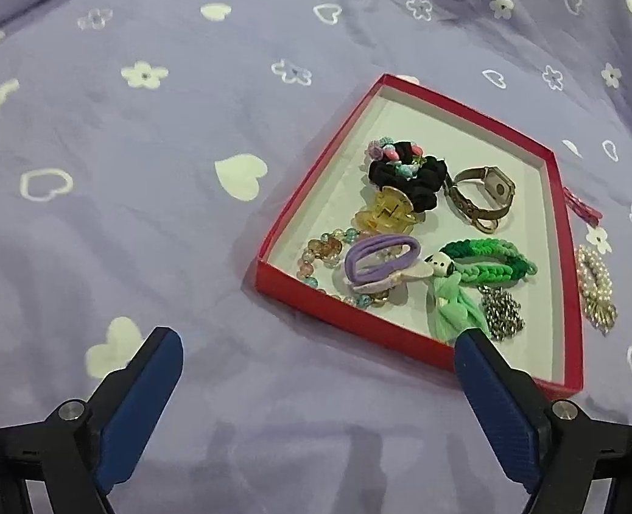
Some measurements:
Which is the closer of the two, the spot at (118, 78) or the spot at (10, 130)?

The spot at (10, 130).

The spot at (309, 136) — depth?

Around 293 millimetres.

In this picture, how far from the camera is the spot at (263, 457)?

Around 133 millimetres.

